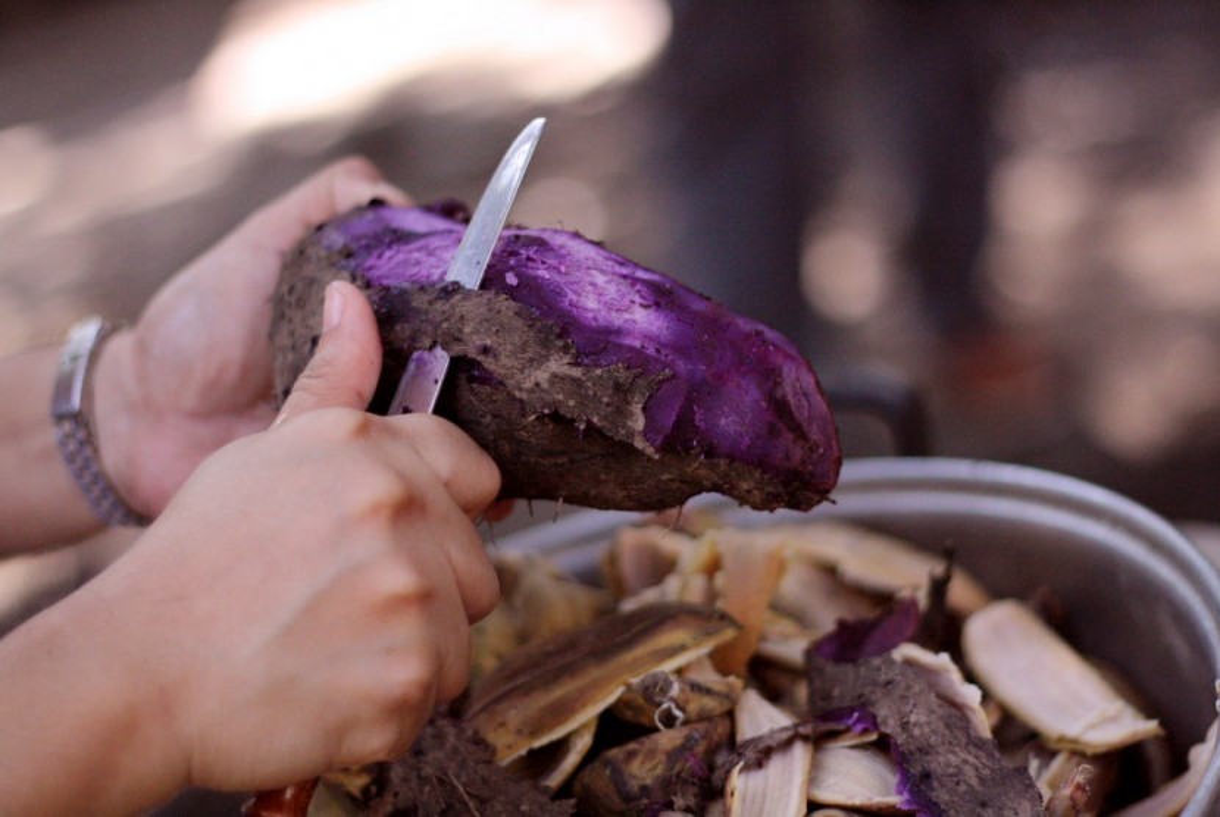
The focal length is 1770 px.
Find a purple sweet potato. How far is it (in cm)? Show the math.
Pixel: (576, 366)
Endpoints: (285, 260), (837, 463)
Apparent span = √((837 - 285)² + (463 - 260)²) = 588 px
Physical span ≈ 17.4 cm
Depth = focal length · physical span / apparent span = 1770 · 17.4 / 588 = 52.4 cm
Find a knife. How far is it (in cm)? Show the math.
Pixel: (469, 268)
Endpoints: (404, 412), (540, 118)
Apparent span = √((540 - 404)² + (412 - 118)²) = 324 px
Physical span ≈ 9.7 cm
Depth = focal length · physical span / apparent span = 1770 · 9.7 / 324 = 53.0 cm
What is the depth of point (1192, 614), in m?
0.54
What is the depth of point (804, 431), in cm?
52.1
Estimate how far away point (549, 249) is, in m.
0.54
